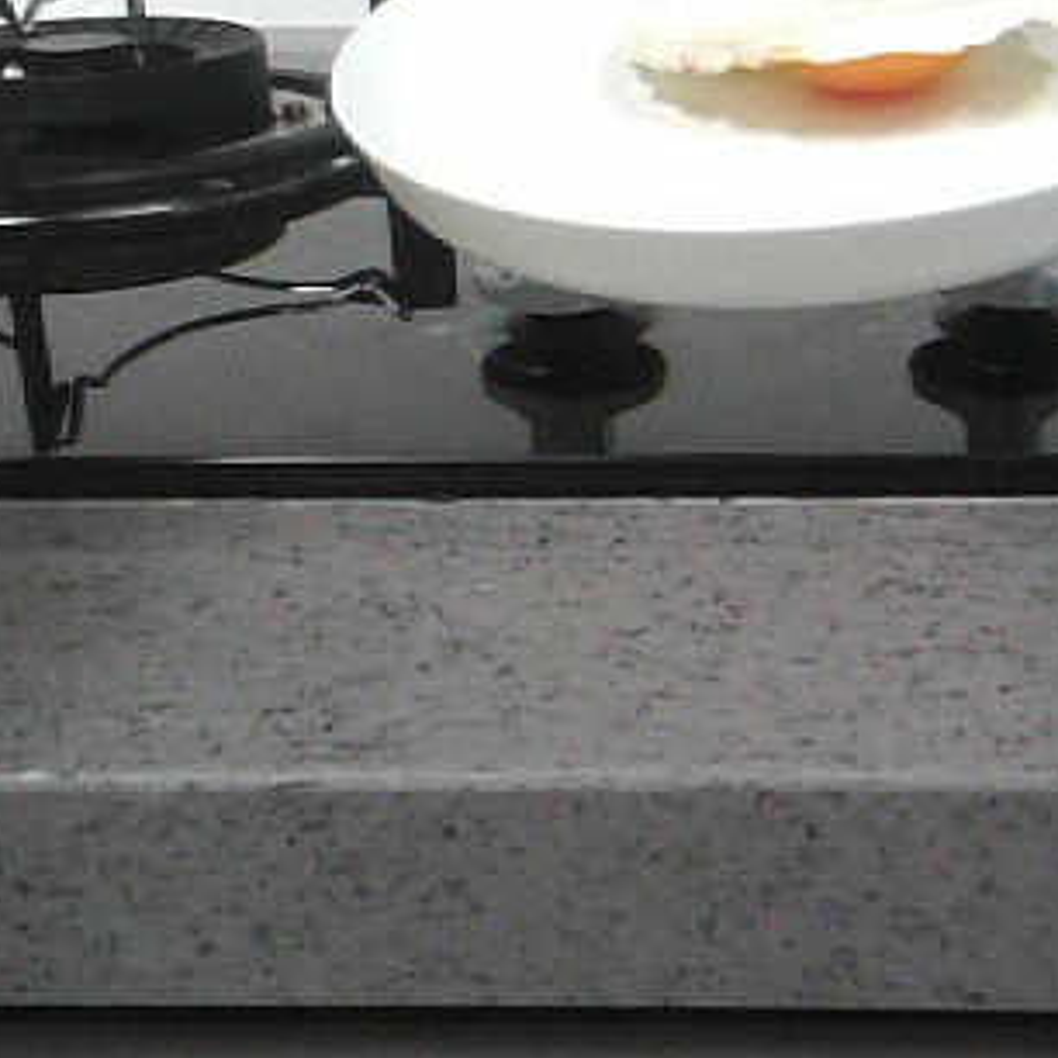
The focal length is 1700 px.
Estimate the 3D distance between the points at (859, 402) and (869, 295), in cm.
59.0
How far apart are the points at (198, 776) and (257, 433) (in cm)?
65.8
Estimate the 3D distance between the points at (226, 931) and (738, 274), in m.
0.123
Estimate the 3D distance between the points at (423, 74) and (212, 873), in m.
0.193
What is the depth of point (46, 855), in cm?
23.7
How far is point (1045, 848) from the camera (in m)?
0.234
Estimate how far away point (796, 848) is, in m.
0.234
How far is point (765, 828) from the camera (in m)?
0.234
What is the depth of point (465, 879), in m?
0.238
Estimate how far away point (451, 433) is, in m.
0.869
